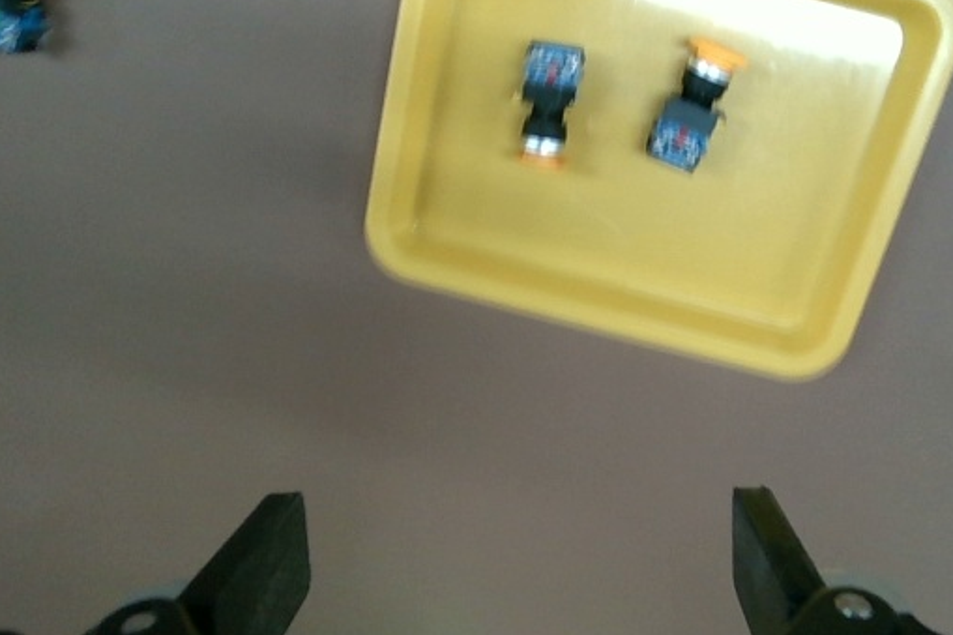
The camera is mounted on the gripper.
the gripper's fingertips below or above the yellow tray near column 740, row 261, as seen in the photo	below
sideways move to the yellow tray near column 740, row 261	right by 0.132 m
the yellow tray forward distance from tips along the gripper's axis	0.335 m
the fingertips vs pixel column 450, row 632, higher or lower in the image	higher
